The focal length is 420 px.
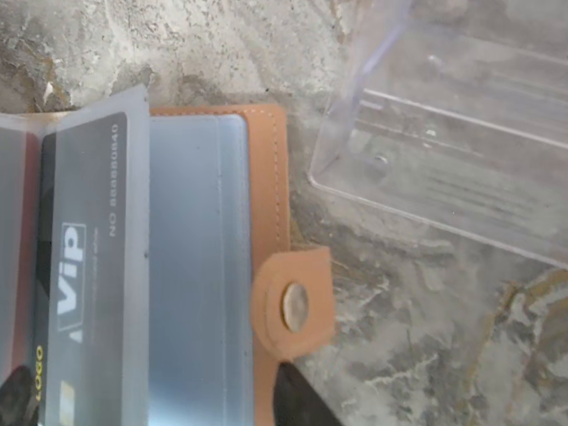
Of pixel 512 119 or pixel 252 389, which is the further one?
pixel 512 119

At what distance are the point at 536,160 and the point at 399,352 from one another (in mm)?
71

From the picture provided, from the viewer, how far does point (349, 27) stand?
0.503 ft

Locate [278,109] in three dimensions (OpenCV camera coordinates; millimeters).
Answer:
(-2, -32, 143)

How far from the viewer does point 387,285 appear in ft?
0.504

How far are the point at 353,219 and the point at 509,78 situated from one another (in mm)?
67

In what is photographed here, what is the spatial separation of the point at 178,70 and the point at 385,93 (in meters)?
0.071

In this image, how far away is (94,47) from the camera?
0.139m

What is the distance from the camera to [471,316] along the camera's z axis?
0.516ft

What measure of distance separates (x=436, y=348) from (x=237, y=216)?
7.2cm

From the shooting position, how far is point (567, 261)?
6.35 inches

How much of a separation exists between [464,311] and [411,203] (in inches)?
1.31

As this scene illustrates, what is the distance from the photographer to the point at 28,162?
0.409 feet

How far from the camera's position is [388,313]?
0.153m

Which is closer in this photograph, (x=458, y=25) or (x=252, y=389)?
(x=252, y=389)

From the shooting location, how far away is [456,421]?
156 millimetres

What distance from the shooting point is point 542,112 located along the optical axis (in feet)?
0.530

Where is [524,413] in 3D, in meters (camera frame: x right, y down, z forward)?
(0.066, 0.052, 0.159)

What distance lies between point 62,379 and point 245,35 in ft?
0.390

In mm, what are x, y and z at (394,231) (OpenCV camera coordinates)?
(32, 4, 154)
